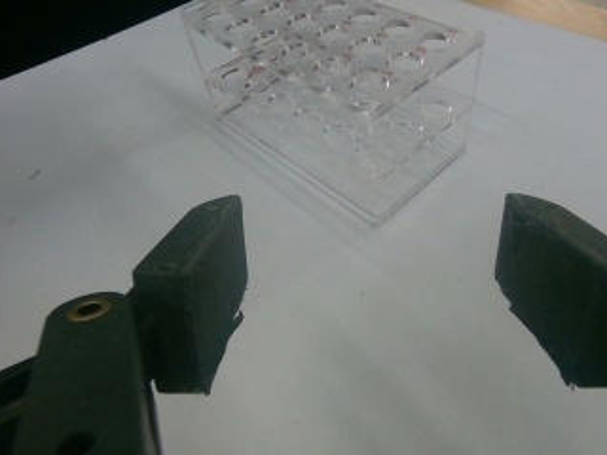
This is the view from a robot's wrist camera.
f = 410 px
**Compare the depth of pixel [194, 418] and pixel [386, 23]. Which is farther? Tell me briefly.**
Pixel [386, 23] lies farther out.

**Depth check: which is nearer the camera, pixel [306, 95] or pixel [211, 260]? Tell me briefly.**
Pixel [211, 260] is in front.

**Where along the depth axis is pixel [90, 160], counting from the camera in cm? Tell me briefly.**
I'd say 28.9 cm.

